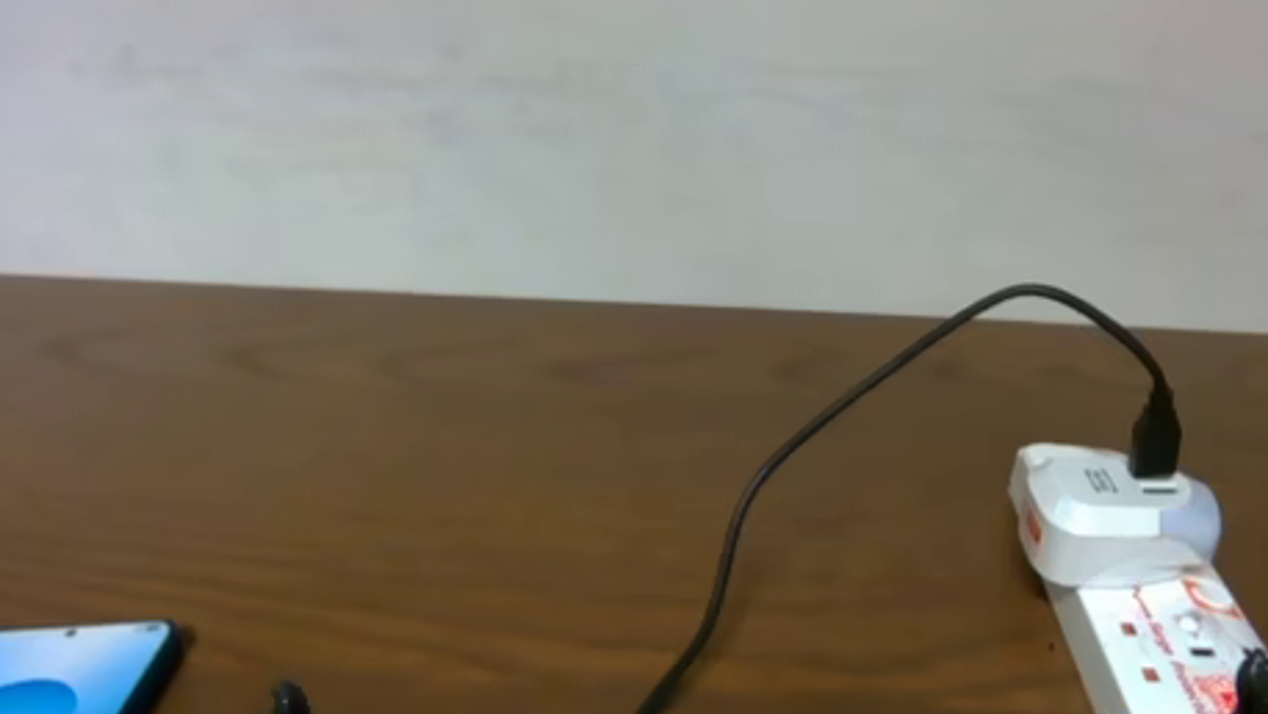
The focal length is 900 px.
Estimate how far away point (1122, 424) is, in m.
0.497
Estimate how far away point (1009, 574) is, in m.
0.384
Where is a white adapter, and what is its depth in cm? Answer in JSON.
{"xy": [1119, 532], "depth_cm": 32.5}
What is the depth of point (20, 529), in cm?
38.7
